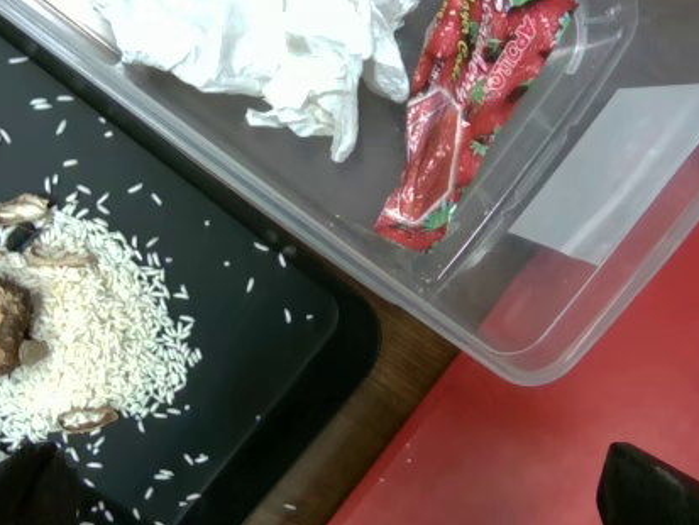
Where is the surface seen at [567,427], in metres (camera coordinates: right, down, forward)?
(0.124, 0.094, 0.314)

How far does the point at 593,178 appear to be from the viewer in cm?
22.4

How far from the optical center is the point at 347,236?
259mm

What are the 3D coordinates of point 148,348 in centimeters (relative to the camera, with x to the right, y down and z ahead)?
(-9.4, 4.0, 25.3)

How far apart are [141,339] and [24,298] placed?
0.170 feet

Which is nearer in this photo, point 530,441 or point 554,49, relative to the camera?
point 554,49

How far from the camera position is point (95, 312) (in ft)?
0.793

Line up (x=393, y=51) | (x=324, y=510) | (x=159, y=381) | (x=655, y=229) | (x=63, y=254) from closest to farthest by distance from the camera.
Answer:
(x=655, y=229) < (x=393, y=51) < (x=63, y=254) < (x=159, y=381) < (x=324, y=510)

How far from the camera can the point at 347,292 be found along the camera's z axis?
269mm

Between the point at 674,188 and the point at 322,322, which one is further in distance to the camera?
the point at 322,322

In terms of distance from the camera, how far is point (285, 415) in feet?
0.889

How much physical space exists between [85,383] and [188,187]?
10.2 centimetres

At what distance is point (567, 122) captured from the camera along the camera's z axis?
273 mm

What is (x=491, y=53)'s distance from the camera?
241 mm

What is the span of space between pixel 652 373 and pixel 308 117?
0.249m

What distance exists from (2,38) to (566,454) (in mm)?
349

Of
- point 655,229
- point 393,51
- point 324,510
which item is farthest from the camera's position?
point 324,510

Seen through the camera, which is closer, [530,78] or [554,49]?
[530,78]

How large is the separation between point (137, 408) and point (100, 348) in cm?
3.6

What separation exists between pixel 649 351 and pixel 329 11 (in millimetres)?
256

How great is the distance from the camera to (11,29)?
0.725 feet

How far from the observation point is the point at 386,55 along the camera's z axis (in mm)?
215

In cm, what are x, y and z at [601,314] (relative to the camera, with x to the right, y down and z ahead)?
(8.3, 1.7, 18.2)
